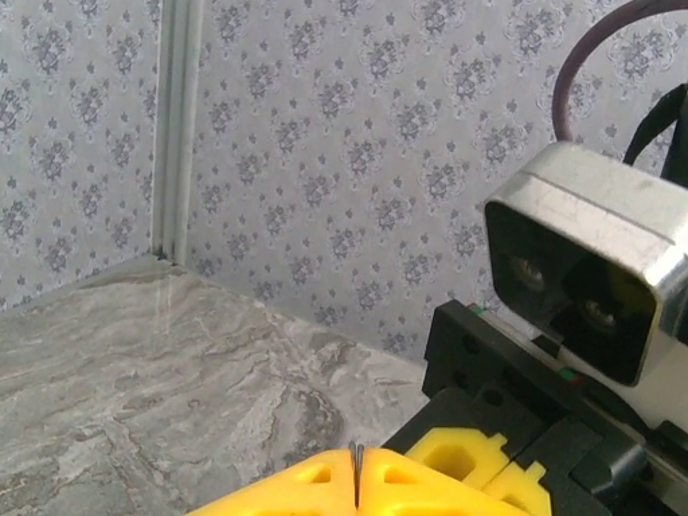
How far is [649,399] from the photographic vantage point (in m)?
0.136

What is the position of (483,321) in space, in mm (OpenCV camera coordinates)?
(43, 20, 162)

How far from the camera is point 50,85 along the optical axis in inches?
24.97

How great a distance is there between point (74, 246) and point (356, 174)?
408mm

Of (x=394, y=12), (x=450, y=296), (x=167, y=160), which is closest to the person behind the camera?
(x=394, y=12)

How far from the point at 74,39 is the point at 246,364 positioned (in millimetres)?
444

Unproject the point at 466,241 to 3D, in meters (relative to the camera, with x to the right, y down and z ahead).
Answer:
(0.164, -0.022, 0.708)

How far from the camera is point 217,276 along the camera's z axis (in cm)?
89.9

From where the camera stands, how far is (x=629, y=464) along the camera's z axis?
12.3 cm

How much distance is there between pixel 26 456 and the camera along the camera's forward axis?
447 mm

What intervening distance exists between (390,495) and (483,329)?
94 mm

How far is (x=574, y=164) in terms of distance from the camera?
111 millimetres

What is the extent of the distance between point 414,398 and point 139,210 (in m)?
0.519

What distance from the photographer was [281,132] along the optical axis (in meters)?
0.774

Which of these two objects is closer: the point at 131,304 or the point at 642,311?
the point at 642,311

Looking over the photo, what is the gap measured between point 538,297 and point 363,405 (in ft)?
1.654

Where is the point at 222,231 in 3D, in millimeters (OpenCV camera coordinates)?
(-199, -42, 867)

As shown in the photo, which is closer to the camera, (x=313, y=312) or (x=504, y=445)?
(x=504, y=445)

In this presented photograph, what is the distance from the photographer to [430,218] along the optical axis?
0.720 metres

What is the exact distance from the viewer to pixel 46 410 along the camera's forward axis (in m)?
0.500

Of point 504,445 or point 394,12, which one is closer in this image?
point 504,445

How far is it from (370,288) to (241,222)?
0.235 meters

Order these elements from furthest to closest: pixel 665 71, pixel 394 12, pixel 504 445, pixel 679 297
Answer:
pixel 394 12 → pixel 665 71 → pixel 504 445 → pixel 679 297
